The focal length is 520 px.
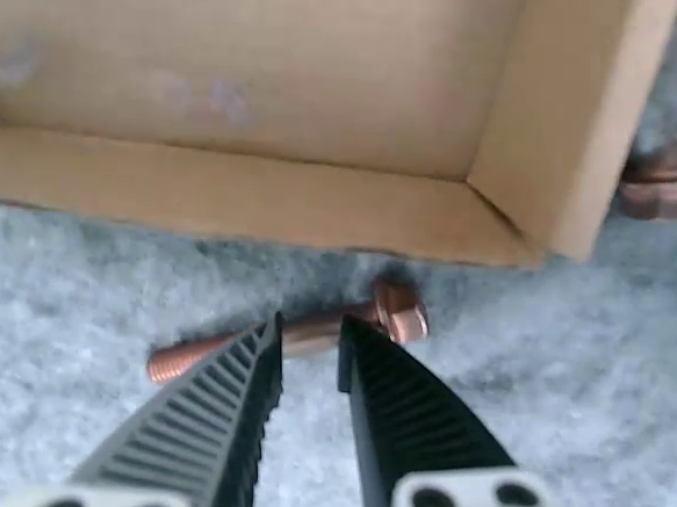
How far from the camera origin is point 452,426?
0.09 m

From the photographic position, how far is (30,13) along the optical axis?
11.0cm

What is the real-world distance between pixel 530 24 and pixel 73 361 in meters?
0.15

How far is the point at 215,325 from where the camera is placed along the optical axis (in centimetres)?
14.6

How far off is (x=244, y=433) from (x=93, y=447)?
0.10 m

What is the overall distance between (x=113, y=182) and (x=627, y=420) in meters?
0.15

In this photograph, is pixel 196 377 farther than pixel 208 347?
No

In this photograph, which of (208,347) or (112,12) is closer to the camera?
(112,12)

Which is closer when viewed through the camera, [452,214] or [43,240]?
[452,214]

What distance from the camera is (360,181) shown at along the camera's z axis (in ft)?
0.39

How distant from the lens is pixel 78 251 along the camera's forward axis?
0.455 ft

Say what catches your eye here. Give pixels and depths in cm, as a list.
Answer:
- single bolt (400, 316): 13.4 cm

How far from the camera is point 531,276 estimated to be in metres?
0.13

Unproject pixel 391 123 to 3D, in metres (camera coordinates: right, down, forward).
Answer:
(0.012, -0.029, 0.117)

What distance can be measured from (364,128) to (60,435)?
13.7 centimetres

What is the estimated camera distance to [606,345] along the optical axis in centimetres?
13.9

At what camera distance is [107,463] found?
7.9cm

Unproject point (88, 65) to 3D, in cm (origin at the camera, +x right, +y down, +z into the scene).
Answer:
(-5.4, -4.1, 11.4)
